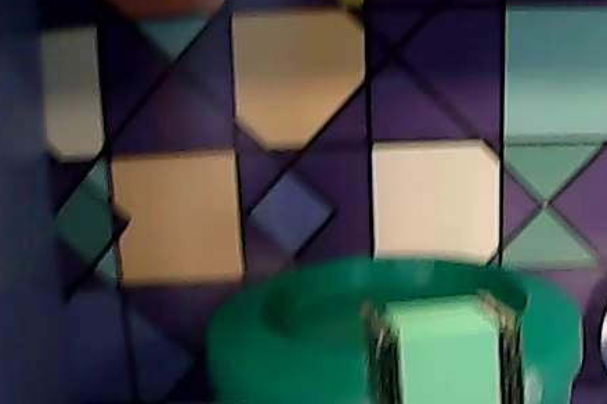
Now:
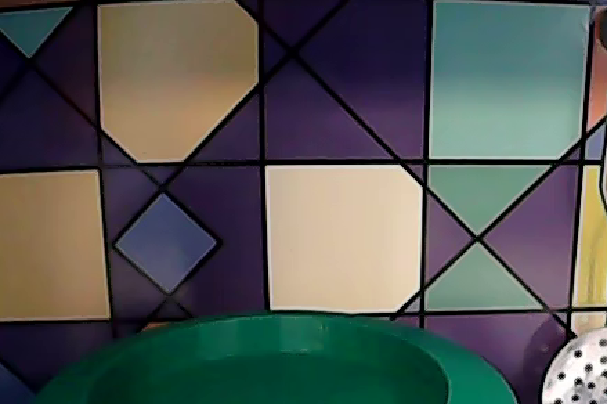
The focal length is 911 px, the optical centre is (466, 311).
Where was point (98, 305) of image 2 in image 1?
[234, 265]
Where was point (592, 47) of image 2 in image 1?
out of view
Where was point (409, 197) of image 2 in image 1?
[489, 170]
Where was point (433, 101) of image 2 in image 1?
[507, 91]
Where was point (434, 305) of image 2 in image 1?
[510, 264]
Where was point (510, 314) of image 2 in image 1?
[573, 271]
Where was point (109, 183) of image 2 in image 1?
[244, 163]
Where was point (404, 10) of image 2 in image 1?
[482, 18]
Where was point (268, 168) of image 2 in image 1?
[374, 148]
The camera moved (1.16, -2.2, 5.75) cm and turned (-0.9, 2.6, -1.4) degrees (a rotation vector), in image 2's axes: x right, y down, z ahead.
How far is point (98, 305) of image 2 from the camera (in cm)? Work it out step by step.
Same point in image 1: (234, 265)
Lens distortion: too large to triangulate
Depth by eye ≈ 26.7 cm
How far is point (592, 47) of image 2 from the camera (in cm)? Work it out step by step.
Same point in image 1: out of view, so can't triangulate
Depth by eye ≈ 26.3 cm
